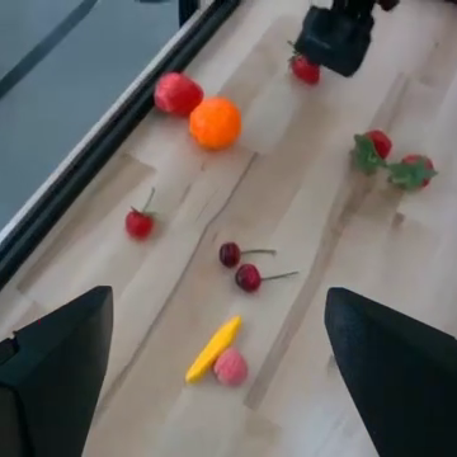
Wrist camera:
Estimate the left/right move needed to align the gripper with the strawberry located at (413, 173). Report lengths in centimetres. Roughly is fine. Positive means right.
20
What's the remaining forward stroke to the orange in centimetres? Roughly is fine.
32
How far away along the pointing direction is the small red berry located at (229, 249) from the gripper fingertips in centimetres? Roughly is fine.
23
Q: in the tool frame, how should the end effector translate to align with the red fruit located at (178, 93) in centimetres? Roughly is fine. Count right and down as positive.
(-2, -5)
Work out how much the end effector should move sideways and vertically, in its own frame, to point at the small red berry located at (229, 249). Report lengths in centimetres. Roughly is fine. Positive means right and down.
(3, 8)
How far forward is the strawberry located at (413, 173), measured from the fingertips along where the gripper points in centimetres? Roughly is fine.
27
